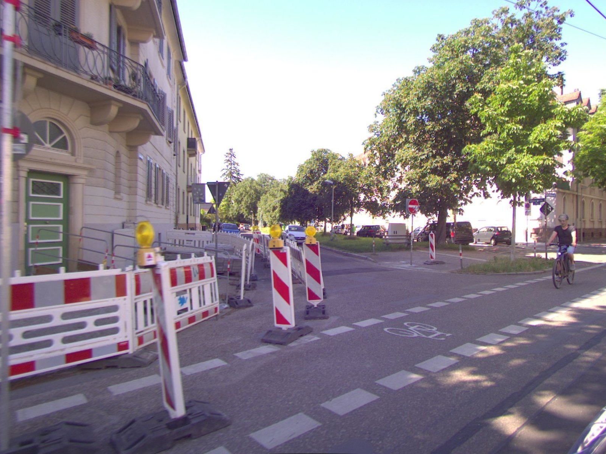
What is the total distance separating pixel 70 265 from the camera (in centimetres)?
948

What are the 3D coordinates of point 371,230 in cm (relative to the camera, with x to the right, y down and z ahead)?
(754, 35, 4082)

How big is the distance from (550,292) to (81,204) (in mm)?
11326

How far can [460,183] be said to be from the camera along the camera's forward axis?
2070 centimetres

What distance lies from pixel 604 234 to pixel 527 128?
33089 mm

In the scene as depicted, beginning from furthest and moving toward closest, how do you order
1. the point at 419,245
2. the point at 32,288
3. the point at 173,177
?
the point at 173,177, the point at 419,245, the point at 32,288

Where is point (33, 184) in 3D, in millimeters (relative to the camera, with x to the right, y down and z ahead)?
(-7388, -1126, 10508)

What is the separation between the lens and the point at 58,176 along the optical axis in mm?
9250

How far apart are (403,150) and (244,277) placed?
1754 cm

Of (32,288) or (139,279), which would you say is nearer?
(32,288)

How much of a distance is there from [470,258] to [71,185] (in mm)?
14794

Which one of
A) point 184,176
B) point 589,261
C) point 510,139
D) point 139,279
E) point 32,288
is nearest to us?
point 32,288

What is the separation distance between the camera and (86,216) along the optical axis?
31.9 feet

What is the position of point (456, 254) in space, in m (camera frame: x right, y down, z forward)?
(7.45, 1.27, 18.04)

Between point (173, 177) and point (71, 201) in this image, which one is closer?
point (71, 201)

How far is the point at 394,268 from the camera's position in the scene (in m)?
13.5

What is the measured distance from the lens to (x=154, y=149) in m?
16.3

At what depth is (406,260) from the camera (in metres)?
16.5

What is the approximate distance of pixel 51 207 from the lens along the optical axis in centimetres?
913

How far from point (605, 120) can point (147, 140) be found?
96.7ft

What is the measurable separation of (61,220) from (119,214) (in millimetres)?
2449

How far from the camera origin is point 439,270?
520 inches

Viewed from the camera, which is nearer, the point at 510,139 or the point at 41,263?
the point at 41,263
